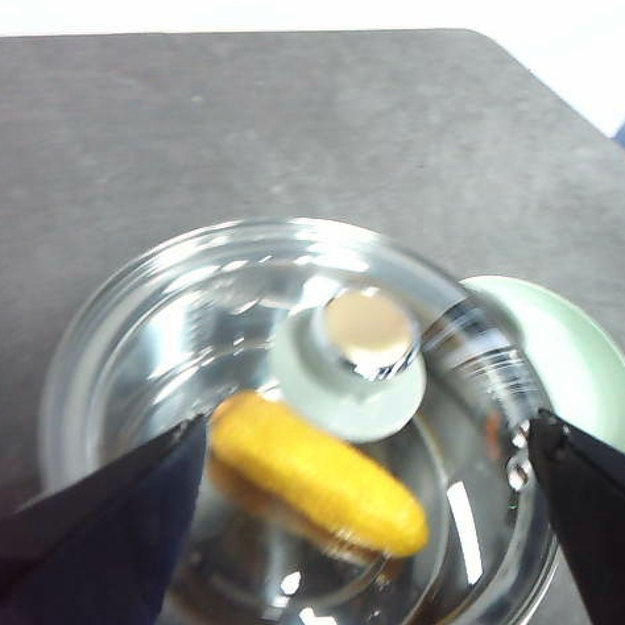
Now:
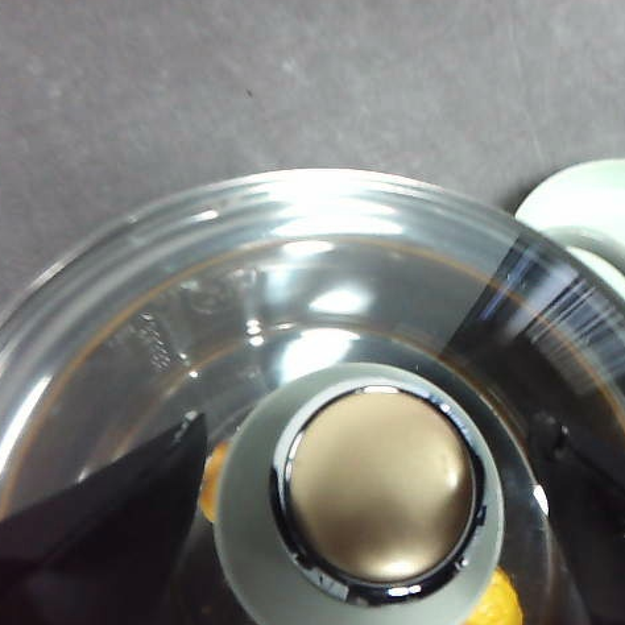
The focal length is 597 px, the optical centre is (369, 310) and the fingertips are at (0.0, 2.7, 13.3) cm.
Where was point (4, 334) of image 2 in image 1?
[114, 286]
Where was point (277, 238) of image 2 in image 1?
[294, 261]
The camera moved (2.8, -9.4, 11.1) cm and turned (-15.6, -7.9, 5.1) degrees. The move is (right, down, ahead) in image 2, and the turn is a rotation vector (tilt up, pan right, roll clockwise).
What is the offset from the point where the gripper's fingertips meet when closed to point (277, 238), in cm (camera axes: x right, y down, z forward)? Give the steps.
In image 1: (294, 261)
Lens distortion: small
With the camera's turn undone = (294, 261) rotated by (15.6, 7.9, -5.1) degrees = (363, 94)
Parallax in y = 94 - 238 = -144 px
Pixels from centre = 94 - 310 = -216 px
Depth = (focal length * move down - pixels from centre * move ahead) / parallax = (597 * (-9.4) - (-216) * 11.1) / (-144) = (-5611.8 - (-2397.6)) / (-144) = -3214.2 / (-144) = 22.3 cm
Right of the camera = (x - centre x) * depth / focal length = (277 - 369) * 22.3 / 597 = -3.4 cm
Down from the camera = (y - centre y) * depth / focal length = (238 - 310) * 22.3 / 597 = -2.7 cm
Offset = (right, down, depth) - fingertips = (-3.4, -2.7, 22.3) - (0.0, 2.7, 13.3) = (-3.4, -5.4, 9.0) cm
Would closing now pinch that exact spot? no
